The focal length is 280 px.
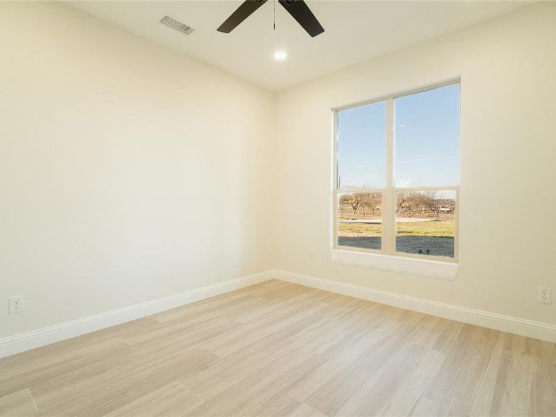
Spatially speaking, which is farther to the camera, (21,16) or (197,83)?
(197,83)

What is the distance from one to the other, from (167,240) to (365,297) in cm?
241

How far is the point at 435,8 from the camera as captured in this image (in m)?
2.52

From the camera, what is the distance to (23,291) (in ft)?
7.18

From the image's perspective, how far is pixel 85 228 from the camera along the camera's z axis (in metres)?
2.50

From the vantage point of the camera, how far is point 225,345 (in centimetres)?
230

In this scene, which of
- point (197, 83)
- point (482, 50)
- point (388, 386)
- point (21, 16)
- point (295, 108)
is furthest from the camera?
point (295, 108)

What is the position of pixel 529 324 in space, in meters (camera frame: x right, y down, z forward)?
(2.18, 1.01, 2.49)

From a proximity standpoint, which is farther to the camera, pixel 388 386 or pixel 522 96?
pixel 522 96

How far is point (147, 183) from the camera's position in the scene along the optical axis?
2.93m

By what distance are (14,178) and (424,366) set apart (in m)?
3.36

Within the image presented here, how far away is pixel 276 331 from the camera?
2.56 m

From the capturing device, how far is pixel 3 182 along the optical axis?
2.10 meters

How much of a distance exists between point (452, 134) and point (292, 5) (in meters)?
2.14

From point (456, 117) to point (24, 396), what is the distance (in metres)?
4.17

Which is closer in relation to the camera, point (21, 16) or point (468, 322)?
point (21, 16)

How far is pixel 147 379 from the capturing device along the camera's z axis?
184cm

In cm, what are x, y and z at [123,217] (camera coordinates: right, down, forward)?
(-152, 9, 275)

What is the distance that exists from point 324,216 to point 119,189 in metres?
2.47

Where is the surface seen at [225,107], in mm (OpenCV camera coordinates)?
(-693, -1330, 3713)

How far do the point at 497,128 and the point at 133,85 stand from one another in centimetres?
353

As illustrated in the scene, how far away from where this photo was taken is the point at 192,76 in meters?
3.33

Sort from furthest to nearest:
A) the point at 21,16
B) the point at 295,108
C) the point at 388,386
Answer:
the point at 295,108 > the point at 21,16 > the point at 388,386
